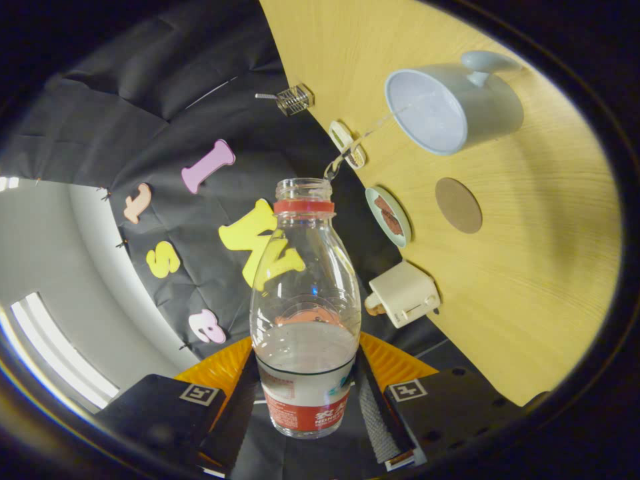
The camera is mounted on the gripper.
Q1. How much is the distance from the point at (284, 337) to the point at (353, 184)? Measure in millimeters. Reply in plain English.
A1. Straight-line distance, the point at (284, 337) to the point at (353, 184): 762 millimeters.

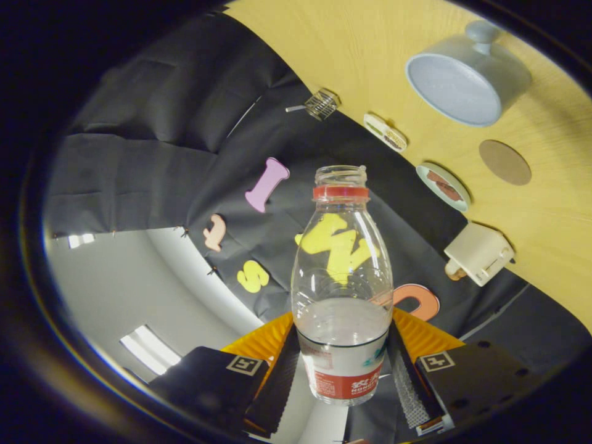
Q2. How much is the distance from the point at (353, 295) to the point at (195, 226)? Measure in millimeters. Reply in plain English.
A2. Straight-line distance, the point at (353, 295) to the point at (195, 226): 1505 millimeters.

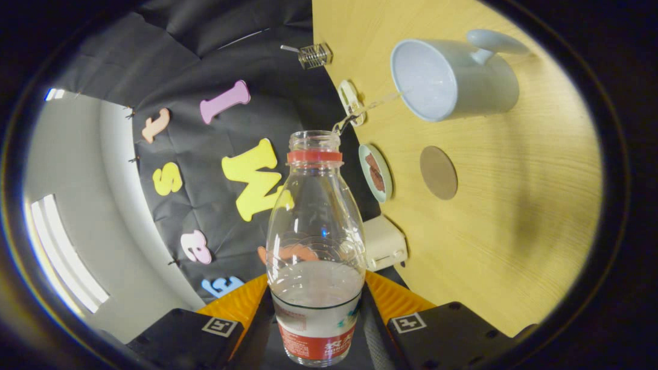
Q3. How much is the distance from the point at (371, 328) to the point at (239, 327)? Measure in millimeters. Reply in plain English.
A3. Straight-line distance, the point at (371, 328) to the point at (239, 327): 64 millimeters.

